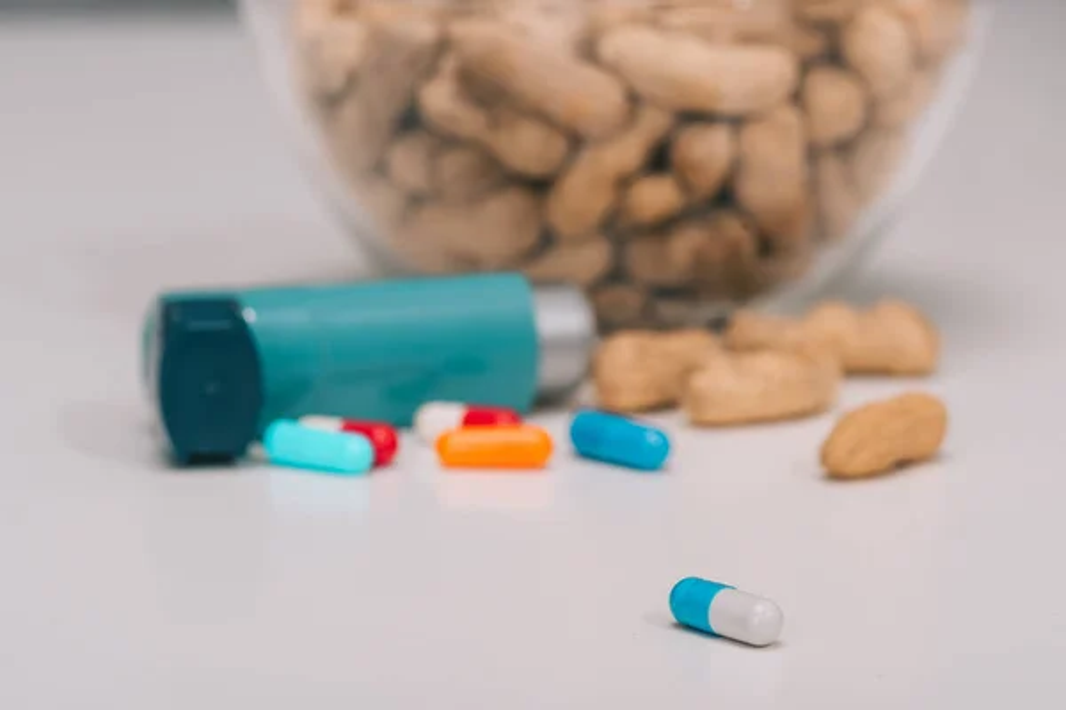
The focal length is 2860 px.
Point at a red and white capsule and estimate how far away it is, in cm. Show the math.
Location: (459, 418)
Edge pixels: (414, 421), (517, 414)
Size in pixels = sqrt((517 - 414)**2 + (421 - 414)**2) = 103 px
Physical size ~ 1.8 cm
Depth = focal length * physical size / size in pixels = 2860 * 1.8 / 103 = 50.0 cm
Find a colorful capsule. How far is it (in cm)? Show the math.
Location: (494, 448)
Edge pixels: (437, 448), (551, 446)
Size in pixels = sqrt((551 - 437)**2 + (448 - 446)**2) = 114 px
Physical size ~ 1.9 cm
Depth = focal length * physical size / size in pixels = 2860 * 1.9 / 114 = 47.7 cm
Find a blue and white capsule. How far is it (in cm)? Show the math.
Location: (725, 611)
Edge pixels: (670, 595), (780, 629)
Size in pixels = sqrt((780 - 670)**2 + (629 - 595)**2) = 115 px
Physical size ~ 1.7 cm
Depth = focal length * physical size / size in pixels = 2860 * 1.7 / 115 = 42.3 cm
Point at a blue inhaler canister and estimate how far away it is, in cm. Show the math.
Location: (354, 352)
Edge pixels: (148, 377), (592, 331)
Size in pixels = sqrt((592 - 148)**2 + (377 - 331)**2) = 446 px
Physical size ~ 7.8 cm
Depth = focal length * physical size / size in pixels = 2860 * 7.8 / 446 = 50.0 cm
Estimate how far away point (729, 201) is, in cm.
53.3
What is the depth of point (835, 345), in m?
0.535
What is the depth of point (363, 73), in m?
0.538
